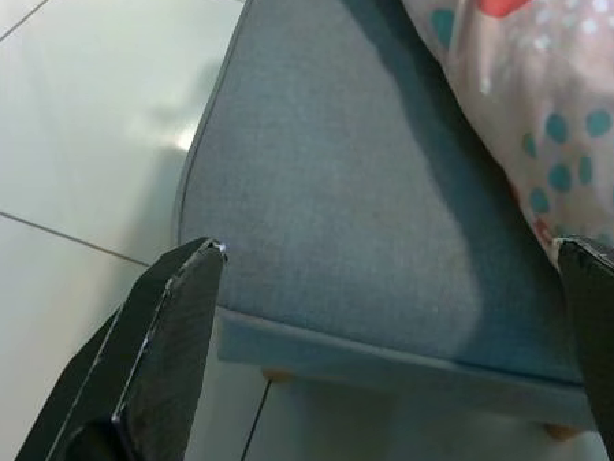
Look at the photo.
Where along the depth axis is the surface at [138, 449], counting from the camera?
About 7.6 centimetres.

Where along the depth axis is the surface at [349, 346], counting from the camera?
About 36.1 centimetres.

Where along the depth axis is the surface at [3, 67], counting from the camera?
About 93.9 centimetres.

Where along the depth axis is the surface at [131, 417], counting from the camera?
About 7.4 centimetres.

